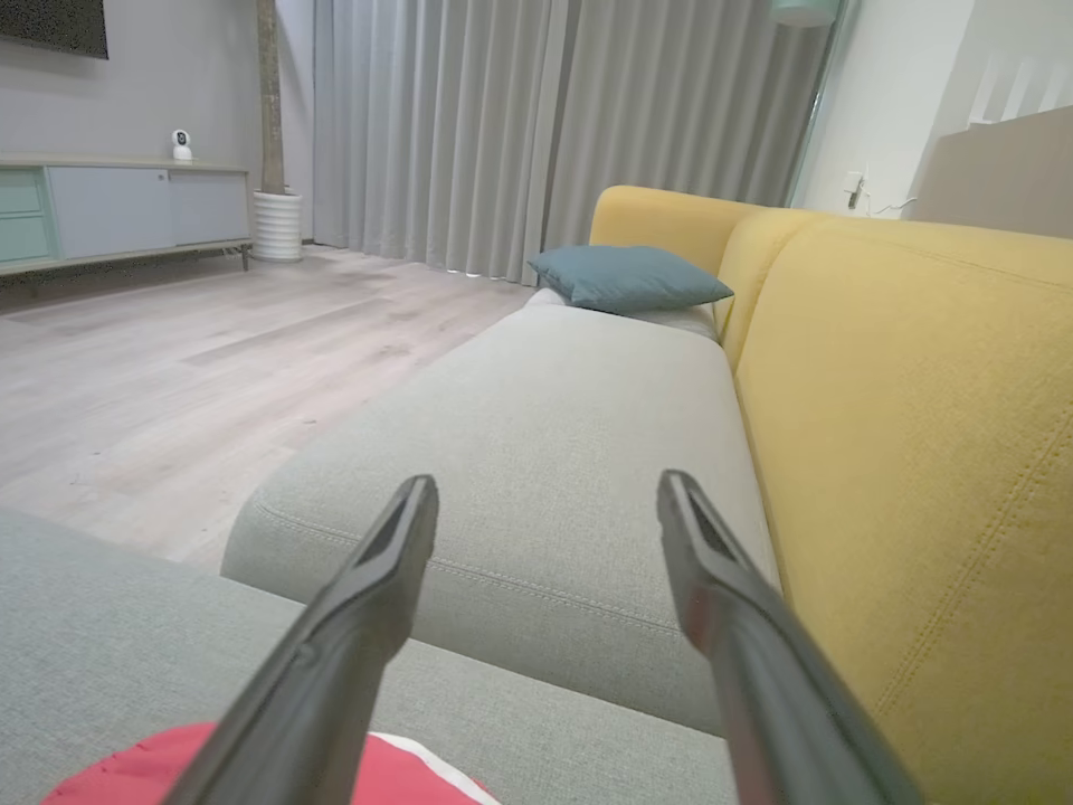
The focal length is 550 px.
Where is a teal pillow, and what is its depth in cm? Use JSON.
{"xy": [622, 281], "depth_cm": 148.9}
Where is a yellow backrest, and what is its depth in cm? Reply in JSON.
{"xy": [994, 378], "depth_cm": 34.9}
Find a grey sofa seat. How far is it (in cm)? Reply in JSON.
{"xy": [30, 646], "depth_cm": 30.7}
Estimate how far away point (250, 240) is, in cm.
281.4
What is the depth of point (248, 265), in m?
2.988
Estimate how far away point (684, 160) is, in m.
3.146
